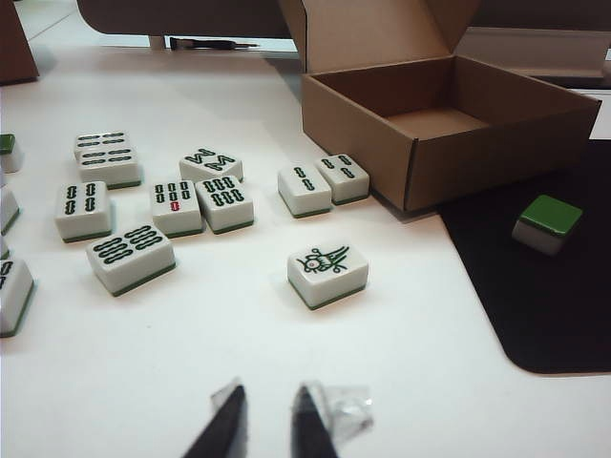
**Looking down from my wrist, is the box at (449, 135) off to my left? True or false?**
False.

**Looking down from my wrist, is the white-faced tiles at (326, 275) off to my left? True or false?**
False.

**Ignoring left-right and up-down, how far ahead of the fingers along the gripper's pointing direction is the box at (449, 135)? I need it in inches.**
9.3 in.

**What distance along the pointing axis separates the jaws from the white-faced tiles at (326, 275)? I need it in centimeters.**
15.0 cm ahead.

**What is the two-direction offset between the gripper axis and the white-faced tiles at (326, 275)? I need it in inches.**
The gripper should go 0.6 in to the right and 2.8 in down.

